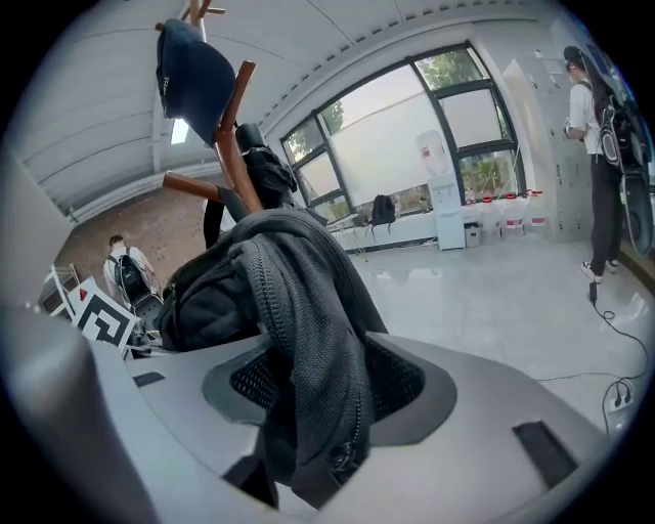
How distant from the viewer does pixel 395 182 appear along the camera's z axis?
1960mm

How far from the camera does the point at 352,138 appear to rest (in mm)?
1964

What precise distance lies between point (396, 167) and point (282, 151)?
7.007 feet

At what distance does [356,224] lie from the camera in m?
2.536

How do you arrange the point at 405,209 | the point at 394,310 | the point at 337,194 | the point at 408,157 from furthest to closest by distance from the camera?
the point at 337,194 > the point at 405,209 > the point at 408,157 > the point at 394,310

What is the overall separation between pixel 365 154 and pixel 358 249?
4.810ft

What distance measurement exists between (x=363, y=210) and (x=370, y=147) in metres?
0.956

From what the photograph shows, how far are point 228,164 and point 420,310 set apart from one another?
1136 millimetres

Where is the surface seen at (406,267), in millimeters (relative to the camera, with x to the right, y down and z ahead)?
(820, 81, 1497)

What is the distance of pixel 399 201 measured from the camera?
2048 mm

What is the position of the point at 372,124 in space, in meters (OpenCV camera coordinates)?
(0.627, -1.917, 1.726)

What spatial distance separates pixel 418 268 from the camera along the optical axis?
1384 mm

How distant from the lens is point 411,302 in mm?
1008

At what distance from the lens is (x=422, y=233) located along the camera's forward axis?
181.6 cm

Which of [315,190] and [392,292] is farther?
[315,190]

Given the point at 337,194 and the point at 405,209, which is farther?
the point at 337,194

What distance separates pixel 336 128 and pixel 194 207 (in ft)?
8.994

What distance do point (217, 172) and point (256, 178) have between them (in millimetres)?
3399

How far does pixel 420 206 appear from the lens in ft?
6.238

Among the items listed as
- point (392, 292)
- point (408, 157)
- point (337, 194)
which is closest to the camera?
point (392, 292)

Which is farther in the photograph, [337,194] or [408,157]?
[337,194]

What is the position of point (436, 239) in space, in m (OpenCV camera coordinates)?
(1.391, -0.254, 1.730)

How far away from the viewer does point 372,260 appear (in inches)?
79.56
